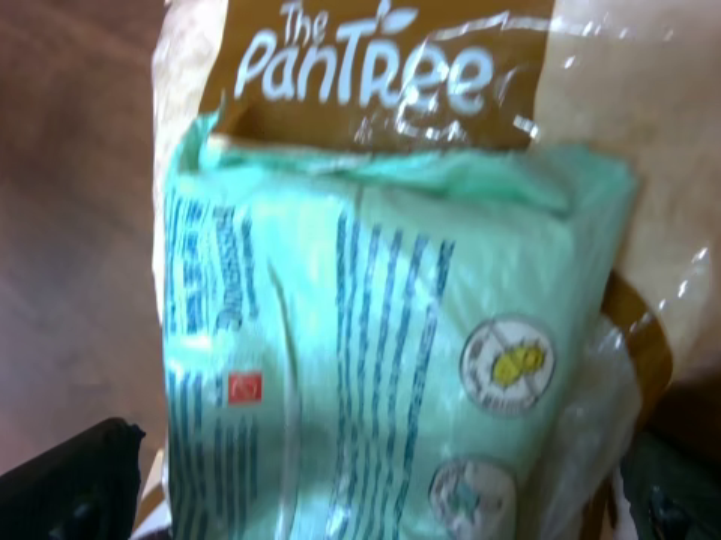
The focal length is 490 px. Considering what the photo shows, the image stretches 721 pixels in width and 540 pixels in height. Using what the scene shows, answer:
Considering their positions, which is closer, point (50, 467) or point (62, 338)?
point (50, 467)

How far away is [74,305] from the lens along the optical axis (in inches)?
9.95

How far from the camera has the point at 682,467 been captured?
7.3cm

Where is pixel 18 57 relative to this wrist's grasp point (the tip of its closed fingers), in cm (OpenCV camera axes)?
(-16.5, -13.4, 14.1)

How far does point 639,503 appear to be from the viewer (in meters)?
0.087

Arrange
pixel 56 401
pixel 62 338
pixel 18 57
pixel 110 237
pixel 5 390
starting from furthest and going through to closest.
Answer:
pixel 5 390 > pixel 56 401 > pixel 62 338 > pixel 18 57 > pixel 110 237

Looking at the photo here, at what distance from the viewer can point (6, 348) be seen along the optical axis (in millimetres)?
339

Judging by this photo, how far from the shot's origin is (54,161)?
235mm

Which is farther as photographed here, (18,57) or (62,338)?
(62,338)

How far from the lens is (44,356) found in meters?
0.296

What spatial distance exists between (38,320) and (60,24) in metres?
0.167

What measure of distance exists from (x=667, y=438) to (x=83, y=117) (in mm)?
231

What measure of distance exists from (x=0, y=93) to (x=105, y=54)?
112 millimetres

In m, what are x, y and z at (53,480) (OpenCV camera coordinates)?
(-0.045, 0.031, 0.075)

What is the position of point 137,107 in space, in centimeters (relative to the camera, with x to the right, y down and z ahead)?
(-8.1, -5.9, 18.2)

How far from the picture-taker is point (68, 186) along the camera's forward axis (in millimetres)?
231

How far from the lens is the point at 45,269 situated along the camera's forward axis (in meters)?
0.268

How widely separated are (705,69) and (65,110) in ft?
0.772

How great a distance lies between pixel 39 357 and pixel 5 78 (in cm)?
15.7

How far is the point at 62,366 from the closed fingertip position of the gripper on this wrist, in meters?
0.255

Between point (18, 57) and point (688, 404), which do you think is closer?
point (688, 404)

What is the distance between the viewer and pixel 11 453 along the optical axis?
386mm

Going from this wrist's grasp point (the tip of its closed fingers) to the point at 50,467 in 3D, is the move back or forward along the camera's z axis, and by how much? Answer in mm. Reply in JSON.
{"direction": "back", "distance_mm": 20}

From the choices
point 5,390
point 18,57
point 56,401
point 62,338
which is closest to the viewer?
point 18,57

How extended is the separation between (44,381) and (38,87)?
6.86 inches

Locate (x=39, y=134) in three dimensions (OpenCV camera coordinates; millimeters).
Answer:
(-151, -64, 239)

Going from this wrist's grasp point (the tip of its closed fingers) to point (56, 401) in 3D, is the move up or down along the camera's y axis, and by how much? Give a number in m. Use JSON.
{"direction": "down", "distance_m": 0.043}
